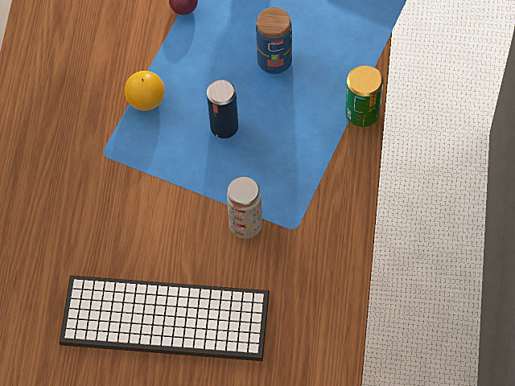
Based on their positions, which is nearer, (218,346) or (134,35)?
(218,346)

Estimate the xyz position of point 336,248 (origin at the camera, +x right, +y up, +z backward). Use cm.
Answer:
(14.3, -10.0, -267.8)

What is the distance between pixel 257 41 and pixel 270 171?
248 mm

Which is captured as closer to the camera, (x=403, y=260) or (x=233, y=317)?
(x=233, y=317)

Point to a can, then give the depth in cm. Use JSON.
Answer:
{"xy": [222, 108], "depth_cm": 268.0}

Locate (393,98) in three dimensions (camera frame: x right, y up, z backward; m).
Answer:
(0.338, 0.235, -3.694)

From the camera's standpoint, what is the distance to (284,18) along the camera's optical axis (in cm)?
273.5

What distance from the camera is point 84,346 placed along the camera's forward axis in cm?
260.0

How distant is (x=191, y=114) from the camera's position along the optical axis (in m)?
2.809

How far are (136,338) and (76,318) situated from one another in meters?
0.114

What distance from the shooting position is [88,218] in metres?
2.716

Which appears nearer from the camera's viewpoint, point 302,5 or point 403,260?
point 302,5

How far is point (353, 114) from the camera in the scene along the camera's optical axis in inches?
108.39

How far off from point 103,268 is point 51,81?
411 mm

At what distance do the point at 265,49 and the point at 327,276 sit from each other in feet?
1.467

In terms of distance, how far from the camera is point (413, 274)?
3478 millimetres

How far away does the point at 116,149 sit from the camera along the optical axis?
9.118ft

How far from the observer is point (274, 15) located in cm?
273.8
